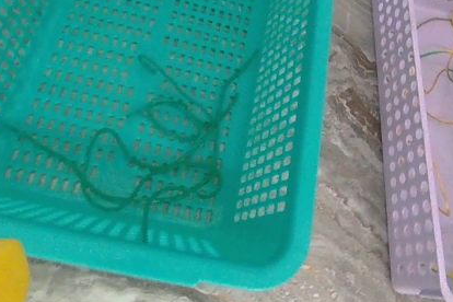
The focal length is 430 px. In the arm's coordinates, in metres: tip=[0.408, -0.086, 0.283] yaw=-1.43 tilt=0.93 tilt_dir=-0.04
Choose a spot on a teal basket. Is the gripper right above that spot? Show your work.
Teal basket: at (104, 85)
Going straight down, the gripper lands at: (163, 301)
Gap right in the picture: about -0.065 m
Gap up in the picture: about 0.171 m
Picture right, in the arm's axes = (cos(yaw), sin(yaw)) = (cos(-1.43), sin(-1.43)) = (0.140, -0.990)
Picture up, in the arm's axes = (-sin(yaw), cos(yaw)) = (0.990, 0.140)
Move = gap right * picture right + gap up * picture up = -0.065 * (0.140, -0.990) + 0.171 * (0.990, 0.140) = (0.160, 0.088) m
Goal = tip + move = (0.408, -0.086) + (0.160, 0.088) = (0.568, 0.002) m
Length of the move = sqrt(0.160^2 + 0.088^2) = 0.183 m
Lined up (within 0.02 m)? 0.183 >= 0.02, so no
